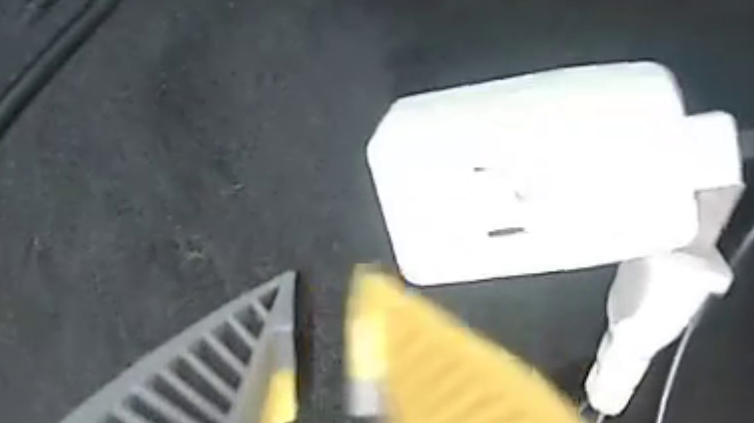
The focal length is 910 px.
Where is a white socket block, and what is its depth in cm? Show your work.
Location: (533, 174)
Opposite edges: (380, 203), (735, 138)
Span in the image = sqrt((735 - 380)^2 + (203 - 138)^2) = 361 px
True span: about 5.5 cm
Distance = focal length * true span / span in the image = 910 * 5.5 / 361 = 13.9 cm
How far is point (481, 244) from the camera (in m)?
0.141
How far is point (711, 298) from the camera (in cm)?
17.5
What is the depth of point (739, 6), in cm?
15.1
